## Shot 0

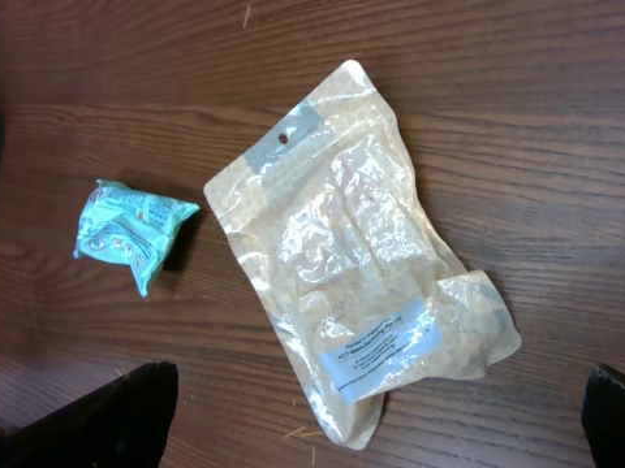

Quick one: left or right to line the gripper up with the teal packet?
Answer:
left
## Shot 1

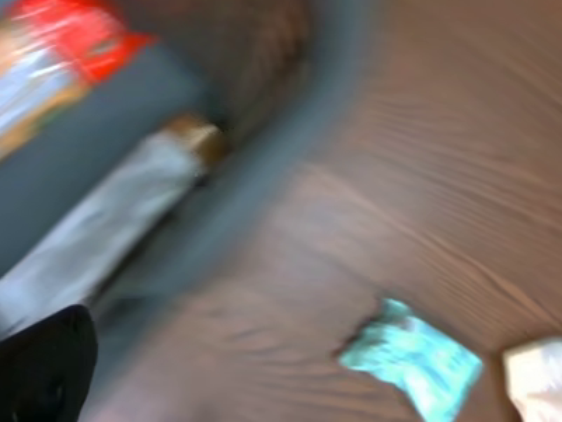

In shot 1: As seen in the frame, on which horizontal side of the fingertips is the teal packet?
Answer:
right
